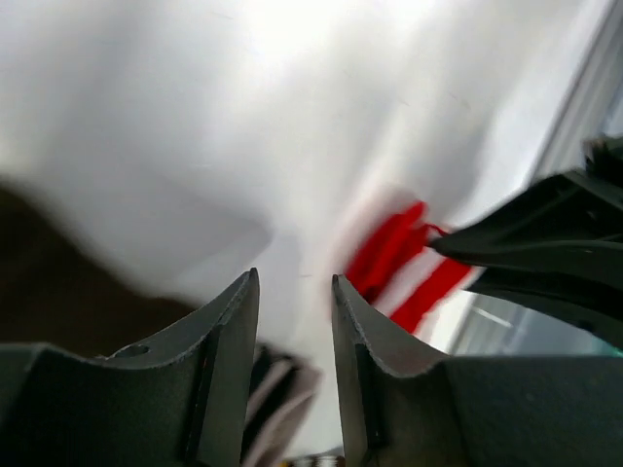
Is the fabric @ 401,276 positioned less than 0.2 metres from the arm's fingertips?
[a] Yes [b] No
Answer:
a
